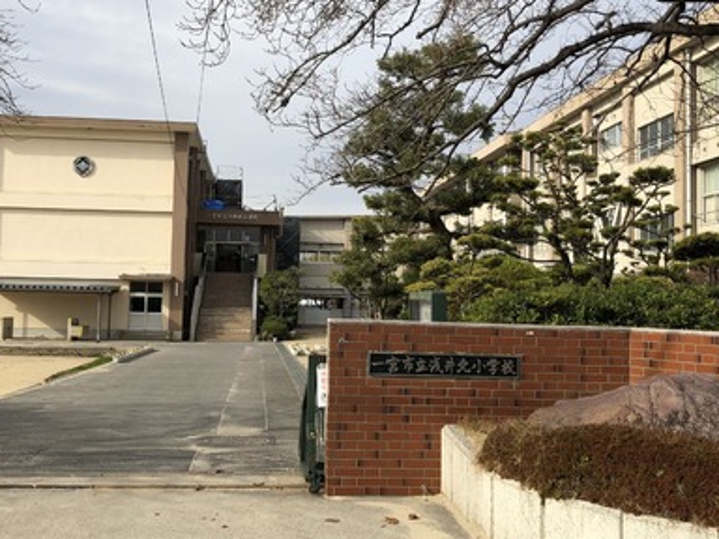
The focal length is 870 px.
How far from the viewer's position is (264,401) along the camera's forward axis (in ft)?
53.5

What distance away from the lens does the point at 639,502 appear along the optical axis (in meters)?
5.52

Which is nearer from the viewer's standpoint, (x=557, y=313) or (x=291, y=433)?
(x=557, y=313)

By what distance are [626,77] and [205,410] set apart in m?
8.56

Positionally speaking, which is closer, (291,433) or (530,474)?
(530,474)

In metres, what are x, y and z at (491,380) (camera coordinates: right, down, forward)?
(1.18, 1.00, 7.88)

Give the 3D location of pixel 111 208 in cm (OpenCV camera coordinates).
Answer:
(-1290, -316, 4459)

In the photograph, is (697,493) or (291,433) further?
(291,433)

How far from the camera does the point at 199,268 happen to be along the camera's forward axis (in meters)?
53.1

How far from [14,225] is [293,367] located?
25.4 metres

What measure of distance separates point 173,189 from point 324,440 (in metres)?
38.9

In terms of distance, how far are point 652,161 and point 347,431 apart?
91.6 feet

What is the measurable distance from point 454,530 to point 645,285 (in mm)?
5053

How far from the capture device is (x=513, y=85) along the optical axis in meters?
8.69

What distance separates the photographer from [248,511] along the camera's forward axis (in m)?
7.17

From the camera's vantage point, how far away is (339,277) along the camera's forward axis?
32677 millimetres

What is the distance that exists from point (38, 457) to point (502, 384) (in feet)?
17.7

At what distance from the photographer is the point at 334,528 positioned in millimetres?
6670

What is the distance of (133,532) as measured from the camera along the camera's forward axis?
253 inches

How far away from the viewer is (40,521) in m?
6.70

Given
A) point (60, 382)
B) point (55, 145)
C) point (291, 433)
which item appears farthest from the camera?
point (55, 145)

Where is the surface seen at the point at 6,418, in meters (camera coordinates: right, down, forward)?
(-5.44, 2.29, 13.25)

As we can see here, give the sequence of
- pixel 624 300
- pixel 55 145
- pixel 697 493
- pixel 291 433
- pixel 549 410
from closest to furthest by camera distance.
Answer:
pixel 697 493, pixel 549 410, pixel 624 300, pixel 291 433, pixel 55 145
